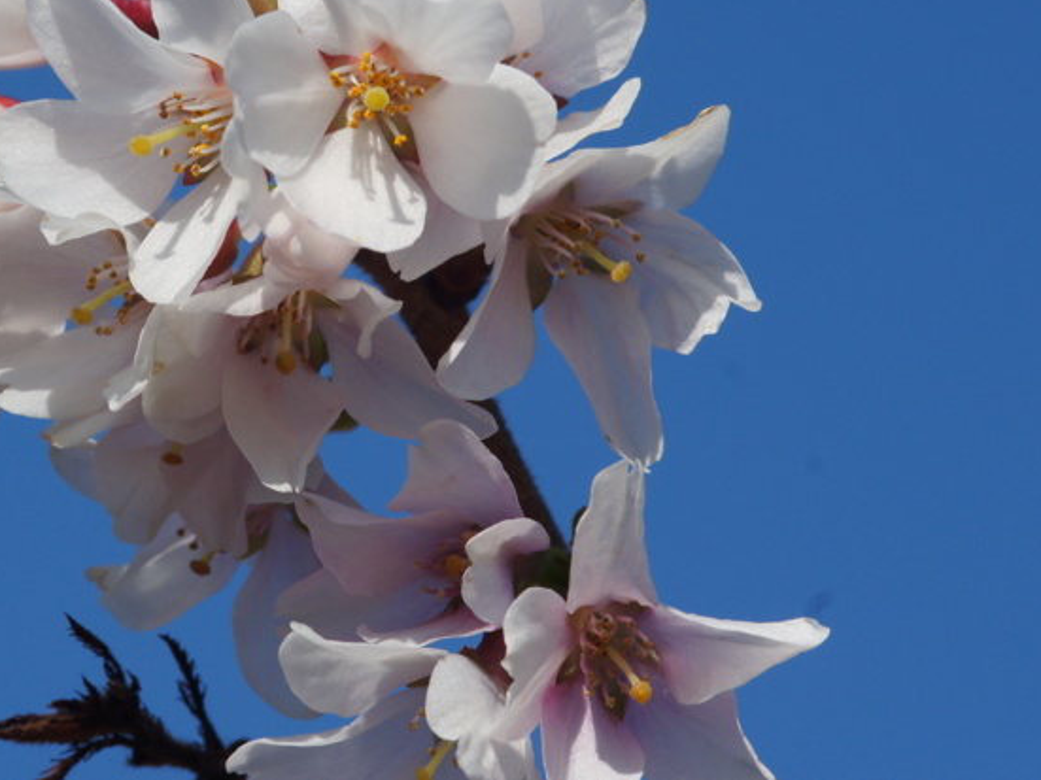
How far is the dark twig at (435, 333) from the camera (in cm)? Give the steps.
Edge pixels: (360, 250), (562, 547)
Actual size ≈ 4.0 cm
Apparent size = sqrt((562 - 360)^2 + (547 - 250)^2) = 359 px
Focal length ≈ 8420 px
Depth = focal length * actual size / apparent size = 8420 * 4.0 / 359 = 93.8 cm
